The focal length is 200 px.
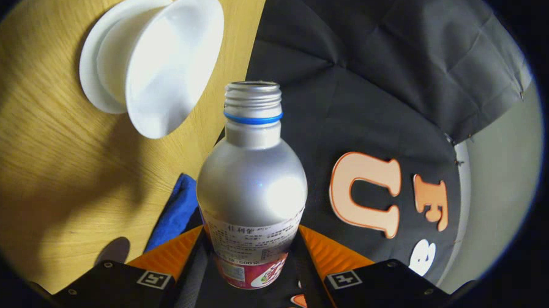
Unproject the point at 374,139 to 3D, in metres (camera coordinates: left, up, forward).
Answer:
(-0.397, 0.060, 0.705)

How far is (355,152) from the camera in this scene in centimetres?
67.1

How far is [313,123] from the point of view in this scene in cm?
67.5

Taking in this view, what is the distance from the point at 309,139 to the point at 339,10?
635 millimetres

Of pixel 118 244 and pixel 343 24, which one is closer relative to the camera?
pixel 118 244

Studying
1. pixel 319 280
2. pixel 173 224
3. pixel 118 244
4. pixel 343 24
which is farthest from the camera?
pixel 343 24

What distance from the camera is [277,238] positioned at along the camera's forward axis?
3.77 inches

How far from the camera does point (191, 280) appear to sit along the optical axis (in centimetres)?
7.7

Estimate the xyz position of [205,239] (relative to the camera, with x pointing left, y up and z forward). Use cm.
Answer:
(4.7, -7.1, 12.3)

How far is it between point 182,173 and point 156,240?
17.8 cm

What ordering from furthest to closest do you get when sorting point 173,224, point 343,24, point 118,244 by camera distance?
point 343,24
point 173,224
point 118,244

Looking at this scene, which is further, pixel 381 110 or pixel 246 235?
pixel 381 110

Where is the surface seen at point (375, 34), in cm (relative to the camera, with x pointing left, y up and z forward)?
(-45.7, 55.8, 60.6)

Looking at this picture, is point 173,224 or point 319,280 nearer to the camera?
point 319,280

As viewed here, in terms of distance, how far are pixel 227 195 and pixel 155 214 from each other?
1.070 feet

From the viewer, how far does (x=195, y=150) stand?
427 mm

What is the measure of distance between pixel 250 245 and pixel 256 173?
0.047 meters

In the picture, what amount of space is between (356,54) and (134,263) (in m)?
0.861

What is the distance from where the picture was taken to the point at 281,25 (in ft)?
1.932

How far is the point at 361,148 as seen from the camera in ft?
2.234

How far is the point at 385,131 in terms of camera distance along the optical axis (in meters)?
0.714

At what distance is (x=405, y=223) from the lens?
0.596m

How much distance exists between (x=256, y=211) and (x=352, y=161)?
0.636 metres
